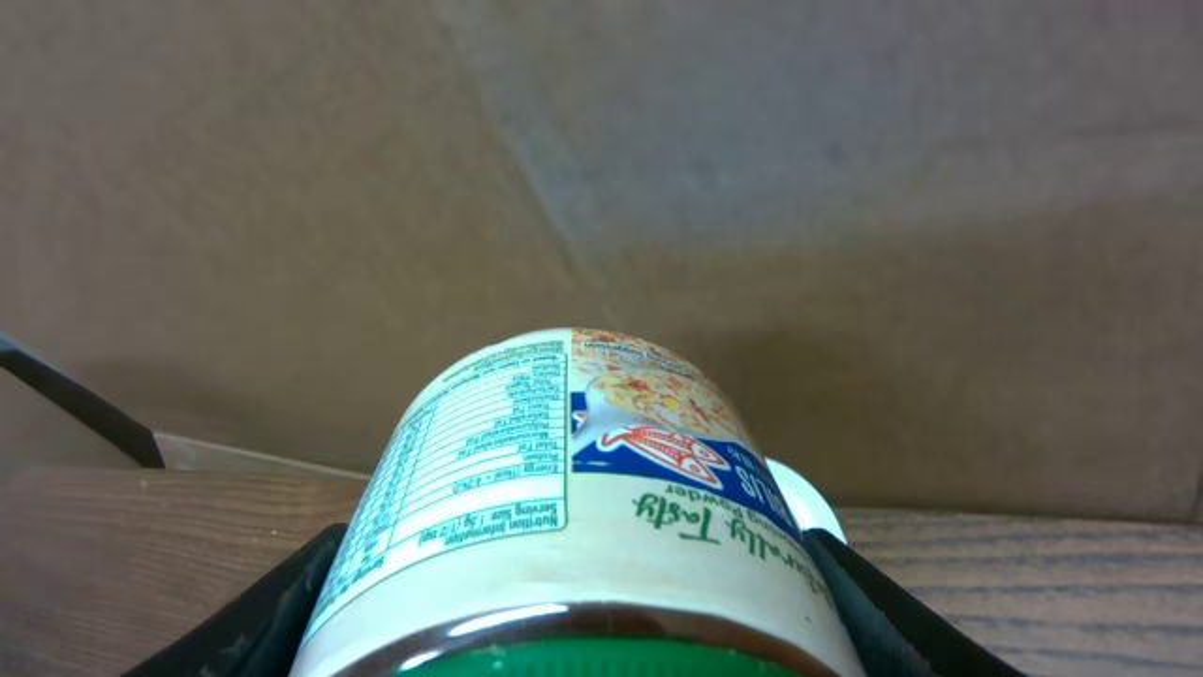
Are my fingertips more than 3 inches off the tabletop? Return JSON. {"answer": true}
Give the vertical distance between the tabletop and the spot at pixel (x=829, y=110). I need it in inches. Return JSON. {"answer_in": 5.7}
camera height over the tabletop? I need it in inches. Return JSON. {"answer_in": 8.0}
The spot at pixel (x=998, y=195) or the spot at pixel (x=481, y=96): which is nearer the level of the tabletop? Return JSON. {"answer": "spot at pixel (x=998, y=195)"}
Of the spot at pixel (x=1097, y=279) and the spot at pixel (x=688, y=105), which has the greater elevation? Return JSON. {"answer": "spot at pixel (x=688, y=105)"}
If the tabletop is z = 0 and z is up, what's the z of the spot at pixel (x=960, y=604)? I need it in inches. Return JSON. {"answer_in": 0.0}
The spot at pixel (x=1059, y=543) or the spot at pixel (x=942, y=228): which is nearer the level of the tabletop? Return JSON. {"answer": "spot at pixel (x=1059, y=543)"}
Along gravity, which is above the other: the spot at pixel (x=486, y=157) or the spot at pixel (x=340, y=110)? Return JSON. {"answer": "spot at pixel (x=340, y=110)"}
